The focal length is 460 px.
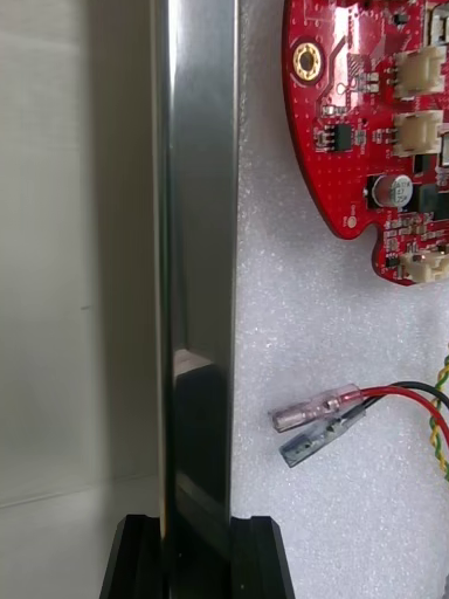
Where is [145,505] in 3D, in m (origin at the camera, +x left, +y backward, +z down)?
(0.020, -0.116, 0.053)

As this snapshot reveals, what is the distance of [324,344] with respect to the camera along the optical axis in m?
0.135

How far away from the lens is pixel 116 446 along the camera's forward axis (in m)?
0.109

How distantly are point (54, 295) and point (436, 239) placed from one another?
0.328ft

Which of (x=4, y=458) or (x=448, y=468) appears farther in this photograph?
(x=448, y=468)

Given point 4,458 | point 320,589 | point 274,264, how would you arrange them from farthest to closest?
point 320,589 > point 274,264 > point 4,458

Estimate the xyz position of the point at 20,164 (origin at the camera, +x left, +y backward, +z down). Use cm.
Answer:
(4.0, -8.8, -2.6)

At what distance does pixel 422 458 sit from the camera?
16.3cm

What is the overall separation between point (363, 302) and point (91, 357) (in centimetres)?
7.9

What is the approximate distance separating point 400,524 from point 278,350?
90 mm

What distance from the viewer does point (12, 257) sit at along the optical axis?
91 millimetres

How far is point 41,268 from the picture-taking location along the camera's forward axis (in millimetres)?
94

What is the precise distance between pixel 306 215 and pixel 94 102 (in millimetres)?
60

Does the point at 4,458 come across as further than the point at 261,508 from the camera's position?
No

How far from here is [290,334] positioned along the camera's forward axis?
0.129m

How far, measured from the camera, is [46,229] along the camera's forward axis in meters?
0.093

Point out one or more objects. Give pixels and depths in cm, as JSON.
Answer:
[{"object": "round red circuit board", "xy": [361, 107], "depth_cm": 11.0}]

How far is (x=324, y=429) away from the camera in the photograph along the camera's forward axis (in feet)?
0.454
